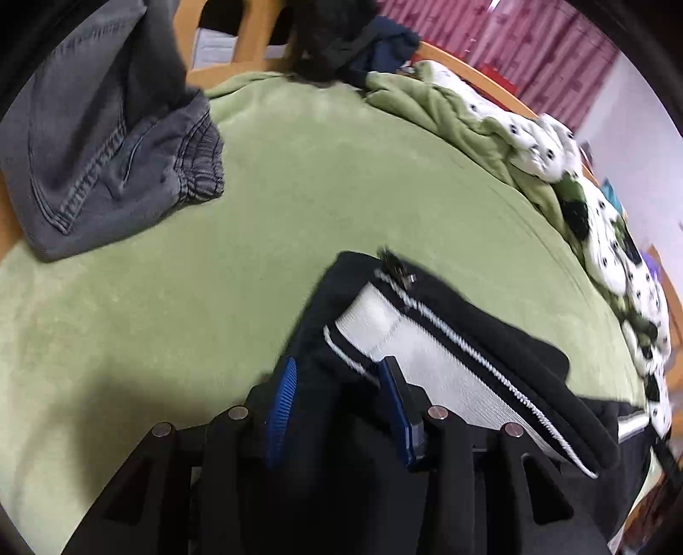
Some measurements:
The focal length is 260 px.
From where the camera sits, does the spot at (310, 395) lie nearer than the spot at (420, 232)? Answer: Yes.
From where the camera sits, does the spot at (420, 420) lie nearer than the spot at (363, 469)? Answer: Yes.
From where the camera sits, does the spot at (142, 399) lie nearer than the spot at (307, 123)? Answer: Yes.
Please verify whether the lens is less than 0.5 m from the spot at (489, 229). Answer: Yes.
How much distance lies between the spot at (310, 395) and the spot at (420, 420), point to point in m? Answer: Around 0.07 m.
